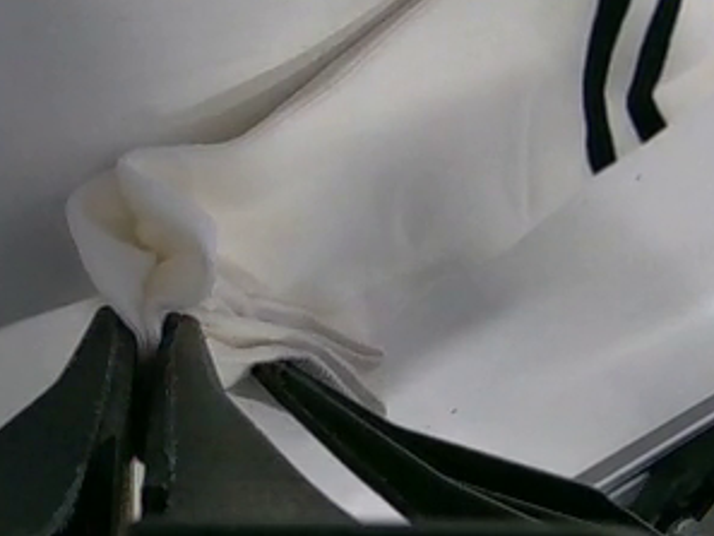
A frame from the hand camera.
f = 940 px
Relative to the surface at 472,73, how far back does the surface at 686,140 sit? Report lengths in cm.
Around 8.3 centimetres
The surface at 453,37 is how far from the camera? Report lengths in cm.
Around 17.1 centimetres
What's the camera depth reading for the surface at 75,179? Report lengths in cm.
Around 13.7 centimetres
Do you think the surface at 585,354 or the surface at 207,39 is closer to the camera?
The surface at 207,39
